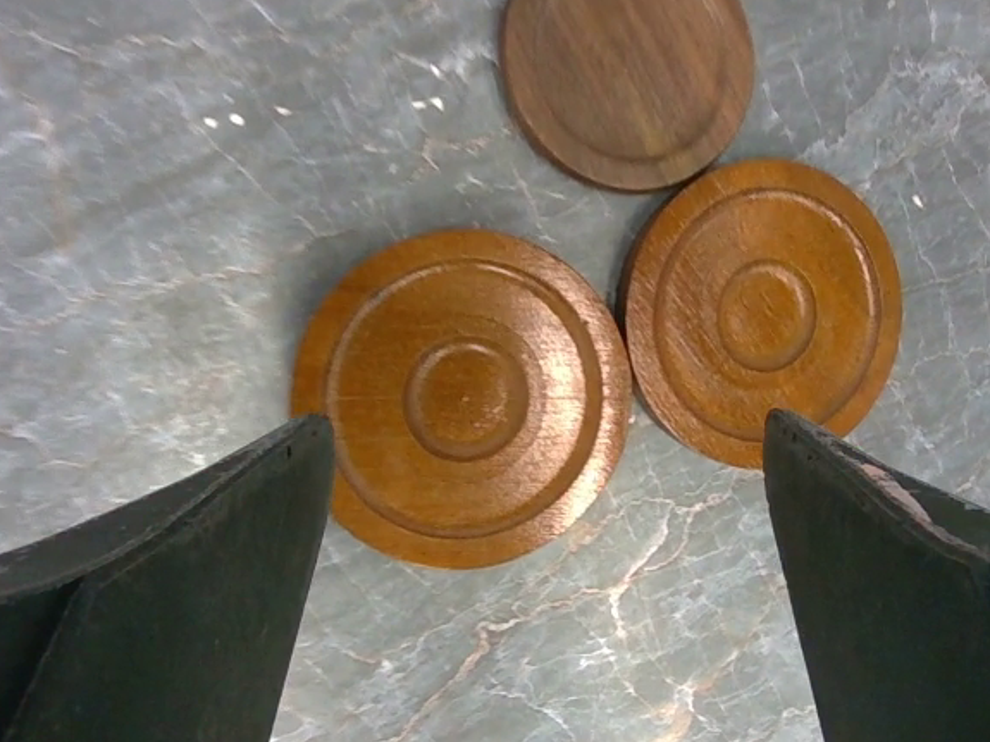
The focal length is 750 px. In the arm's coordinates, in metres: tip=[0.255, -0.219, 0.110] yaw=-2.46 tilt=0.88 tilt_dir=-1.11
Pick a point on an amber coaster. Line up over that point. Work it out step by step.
Amber coaster: at (763, 291)
Where the gripper would land: (472, 388)
Offset right in the image ≈ 0.105 m
Offset up in the image ≈ 0.031 m
Image right, in the arm's axes = (cos(yaw), sin(yaw)) = (cos(-2.46), sin(-2.46)) = (-0.777, -0.630)
Image up, in the arm's axes = (-sin(yaw), cos(yaw)) = (0.630, -0.777)
Move = offset right × image right + offset up × image up = 0.105 × (-0.777, -0.630) + 0.031 × (0.630, -0.777) = (-0.062, -0.090) m
New position = tip + move = (0.255, -0.219) + (-0.062, -0.090) = (0.193, -0.309) m
Length of the move = √((-0.062)² + (-0.090)²) = 0.109 m
Lined up before moving (within 0.02 m)? 0.109 ≥ 0.02, so no
